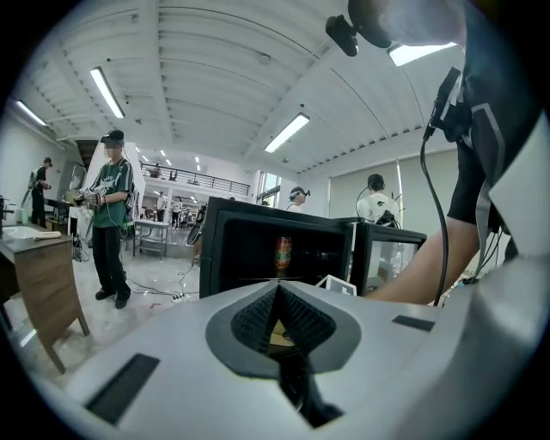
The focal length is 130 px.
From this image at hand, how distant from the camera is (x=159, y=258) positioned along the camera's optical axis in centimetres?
217.7

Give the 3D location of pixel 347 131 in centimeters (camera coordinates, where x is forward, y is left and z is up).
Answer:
(188.6, -127.4, 156.9)

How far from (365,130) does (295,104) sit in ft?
4.28

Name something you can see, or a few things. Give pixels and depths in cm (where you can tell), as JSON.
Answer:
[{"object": "fridge", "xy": [248, 258]}, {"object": "red can", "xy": [283, 254], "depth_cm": 42.7}]

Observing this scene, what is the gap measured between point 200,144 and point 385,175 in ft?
13.73

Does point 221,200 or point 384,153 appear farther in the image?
point 384,153

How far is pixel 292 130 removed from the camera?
1723mm

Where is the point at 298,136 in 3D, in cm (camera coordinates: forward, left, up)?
(229.1, -44.3, 163.3)

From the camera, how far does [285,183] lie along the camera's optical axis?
4110mm

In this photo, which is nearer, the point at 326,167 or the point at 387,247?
the point at 387,247

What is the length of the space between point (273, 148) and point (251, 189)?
105.92 inches

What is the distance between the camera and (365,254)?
0.915 ft

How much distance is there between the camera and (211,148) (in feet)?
9.20

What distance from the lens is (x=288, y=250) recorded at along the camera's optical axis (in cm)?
43.0

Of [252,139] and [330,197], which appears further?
[330,197]

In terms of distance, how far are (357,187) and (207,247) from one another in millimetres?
3185

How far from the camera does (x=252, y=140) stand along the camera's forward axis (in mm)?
2496

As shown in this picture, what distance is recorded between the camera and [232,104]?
63.36 inches
